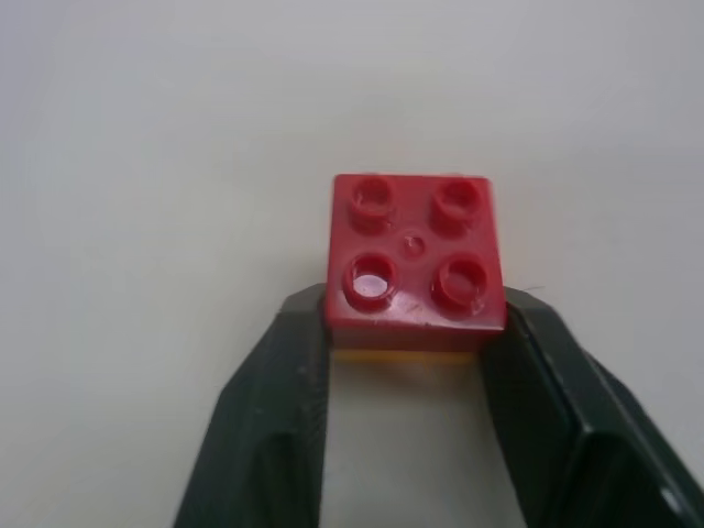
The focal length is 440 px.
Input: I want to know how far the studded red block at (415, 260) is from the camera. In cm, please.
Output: 8.2
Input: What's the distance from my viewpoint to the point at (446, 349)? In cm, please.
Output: 8.7
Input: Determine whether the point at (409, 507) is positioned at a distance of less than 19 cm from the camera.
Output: Yes
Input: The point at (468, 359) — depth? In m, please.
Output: 0.090
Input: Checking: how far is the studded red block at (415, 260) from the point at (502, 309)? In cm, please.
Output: 1.8
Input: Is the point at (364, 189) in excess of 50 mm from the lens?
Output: Yes
